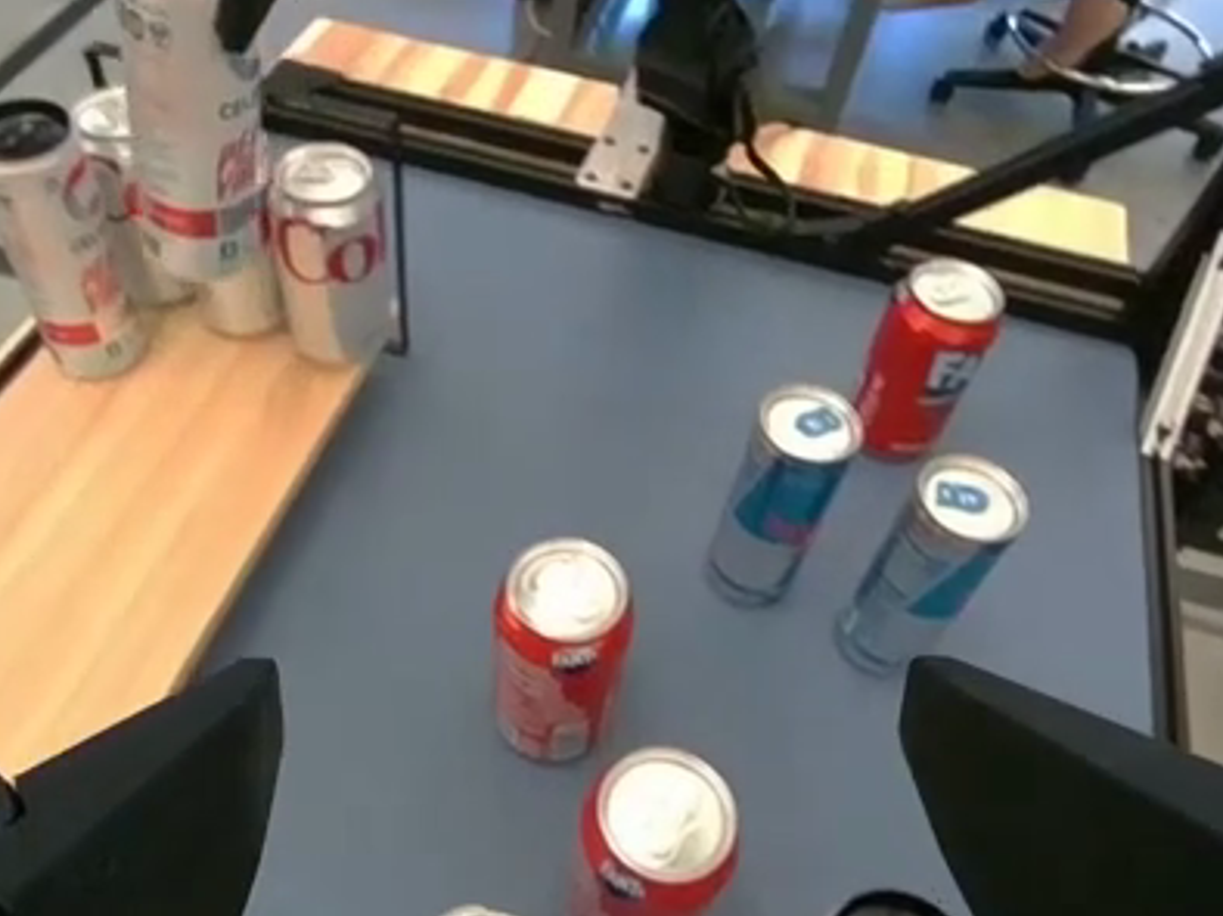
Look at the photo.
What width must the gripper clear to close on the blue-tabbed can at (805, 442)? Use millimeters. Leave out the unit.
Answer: 48
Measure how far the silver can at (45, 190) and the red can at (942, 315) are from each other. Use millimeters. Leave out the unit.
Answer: 504
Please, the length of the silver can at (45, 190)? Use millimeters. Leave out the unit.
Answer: 162
